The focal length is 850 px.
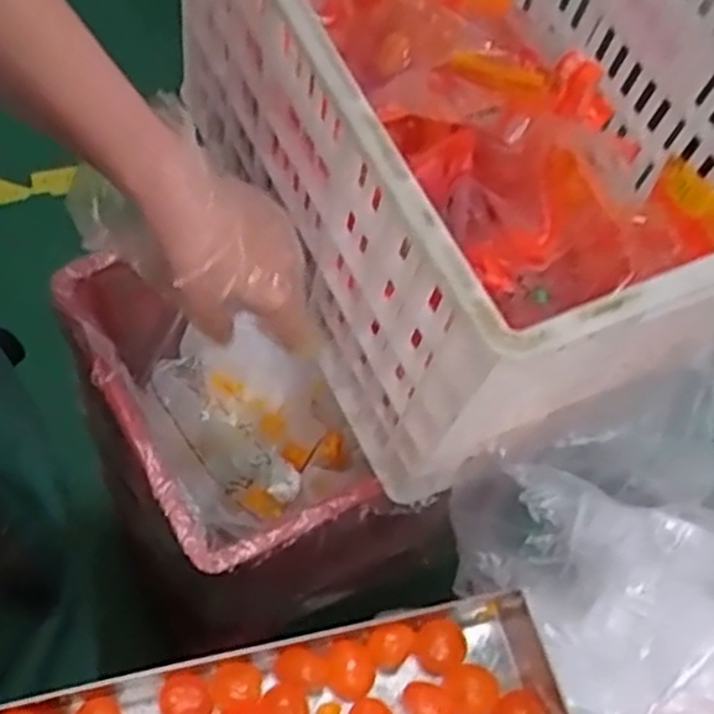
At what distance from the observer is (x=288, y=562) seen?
0.786m

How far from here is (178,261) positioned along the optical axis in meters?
0.483

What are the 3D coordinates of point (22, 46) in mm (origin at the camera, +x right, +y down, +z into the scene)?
(-176, -161, 439)

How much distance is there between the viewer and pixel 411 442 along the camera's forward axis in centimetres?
61.2

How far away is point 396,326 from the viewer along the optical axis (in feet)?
1.840

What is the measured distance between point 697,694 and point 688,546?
0.099m

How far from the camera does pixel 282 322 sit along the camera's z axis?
1.815 feet

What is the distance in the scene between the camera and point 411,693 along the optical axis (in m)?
0.486

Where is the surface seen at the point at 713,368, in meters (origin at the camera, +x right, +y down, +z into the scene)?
(0.234, 0.013, 0.632)

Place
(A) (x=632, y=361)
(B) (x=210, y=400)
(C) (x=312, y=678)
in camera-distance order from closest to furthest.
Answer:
(C) (x=312, y=678) → (A) (x=632, y=361) → (B) (x=210, y=400)

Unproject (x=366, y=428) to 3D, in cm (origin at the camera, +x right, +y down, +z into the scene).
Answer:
(0.4, 6.0, 68.7)

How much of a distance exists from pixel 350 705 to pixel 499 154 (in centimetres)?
39.8

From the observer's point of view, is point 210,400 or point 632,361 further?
point 210,400

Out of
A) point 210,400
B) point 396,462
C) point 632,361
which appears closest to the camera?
point 632,361

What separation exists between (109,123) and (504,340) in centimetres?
23.6

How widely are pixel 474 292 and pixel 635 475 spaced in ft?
0.866

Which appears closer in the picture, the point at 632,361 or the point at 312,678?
the point at 312,678

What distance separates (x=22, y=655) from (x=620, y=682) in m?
0.426

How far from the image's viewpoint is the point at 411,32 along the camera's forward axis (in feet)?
2.457

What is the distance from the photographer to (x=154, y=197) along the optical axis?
468 millimetres

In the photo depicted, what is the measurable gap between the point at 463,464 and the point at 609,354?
0.155 metres

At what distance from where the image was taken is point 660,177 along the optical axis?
2.373 feet
